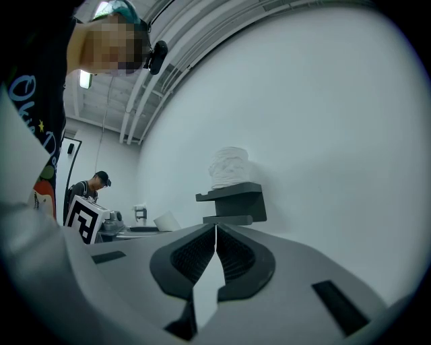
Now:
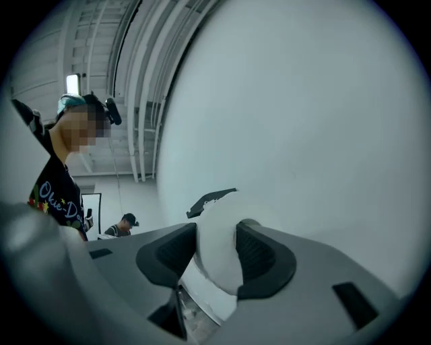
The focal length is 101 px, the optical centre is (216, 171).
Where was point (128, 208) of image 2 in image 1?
[102, 166]
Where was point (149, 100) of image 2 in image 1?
[172, 63]
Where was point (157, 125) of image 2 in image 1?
[168, 92]
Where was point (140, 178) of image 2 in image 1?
[126, 139]
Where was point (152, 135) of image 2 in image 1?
[157, 100]
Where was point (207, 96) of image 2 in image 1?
[252, 88]
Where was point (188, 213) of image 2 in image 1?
[199, 195]
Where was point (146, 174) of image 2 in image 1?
[133, 138]
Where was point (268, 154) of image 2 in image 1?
[305, 166]
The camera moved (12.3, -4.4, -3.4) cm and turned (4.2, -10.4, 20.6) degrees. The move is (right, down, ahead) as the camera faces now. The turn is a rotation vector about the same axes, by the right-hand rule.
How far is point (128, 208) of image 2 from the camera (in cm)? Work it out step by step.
Same point in image 1: (102, 166)
Lens distortion: too large to triangulate
Depth by eye ~ 176.3 cm
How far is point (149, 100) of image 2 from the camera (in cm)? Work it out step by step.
Same point in image 1: (172, 63)
Lens distortion: too large to triangulate
Depth by eye ~ 110.1 cm
